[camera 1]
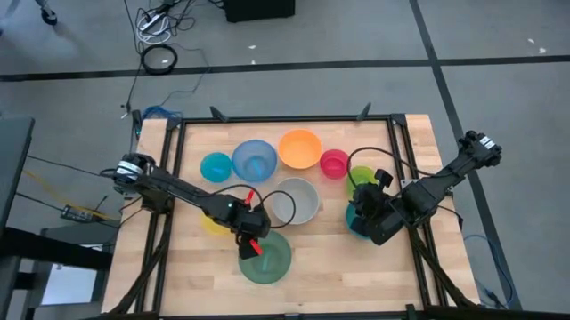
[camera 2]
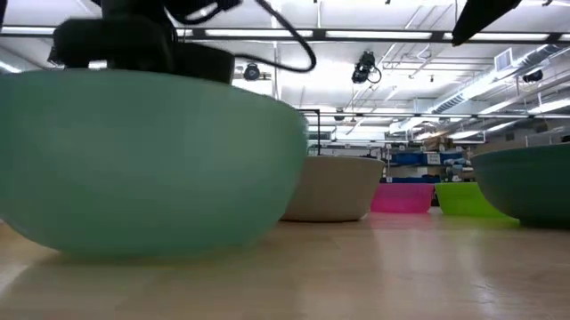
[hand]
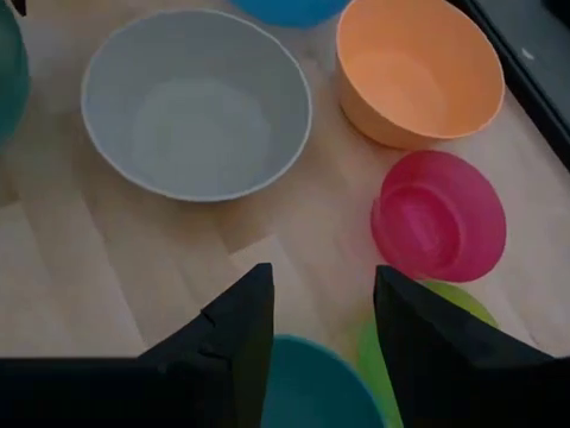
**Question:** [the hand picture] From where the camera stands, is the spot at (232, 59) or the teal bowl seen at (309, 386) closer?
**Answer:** teal bowl seen at (309, 386)

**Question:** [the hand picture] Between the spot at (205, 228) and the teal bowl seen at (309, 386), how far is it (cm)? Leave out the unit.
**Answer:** 14.6

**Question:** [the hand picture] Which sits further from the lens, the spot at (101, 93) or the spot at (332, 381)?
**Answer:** spot at (101, 93)

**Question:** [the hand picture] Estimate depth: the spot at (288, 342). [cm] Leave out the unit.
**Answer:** 23.8

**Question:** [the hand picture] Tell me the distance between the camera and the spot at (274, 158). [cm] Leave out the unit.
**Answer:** 33.9

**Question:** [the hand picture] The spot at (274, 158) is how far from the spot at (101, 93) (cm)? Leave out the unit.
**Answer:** 14.5

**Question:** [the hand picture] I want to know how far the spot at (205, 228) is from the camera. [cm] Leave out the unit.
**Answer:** 32.0

